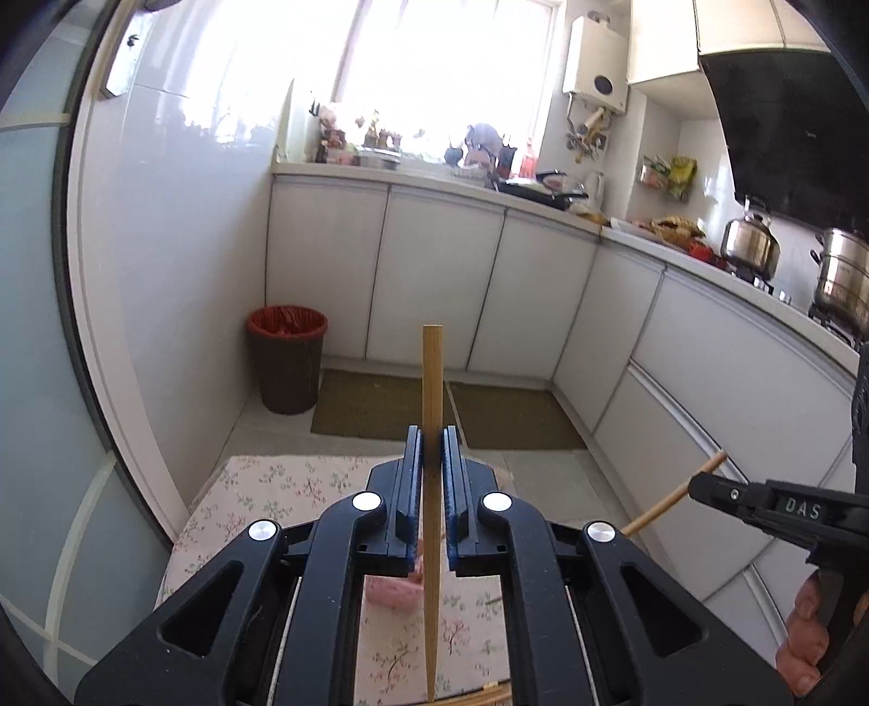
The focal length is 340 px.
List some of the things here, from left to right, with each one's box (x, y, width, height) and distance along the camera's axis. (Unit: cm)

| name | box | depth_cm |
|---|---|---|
| brown trash can | [246, 306, 82, 108] | 88.8 |
| green floor mat | [311, 369, 145, 72] | 115.6 |
| green floor mat | [449, 382, 137, 68] | 124.8 |
| red bottle | [519, 138, 18, 41] | 150.8 |

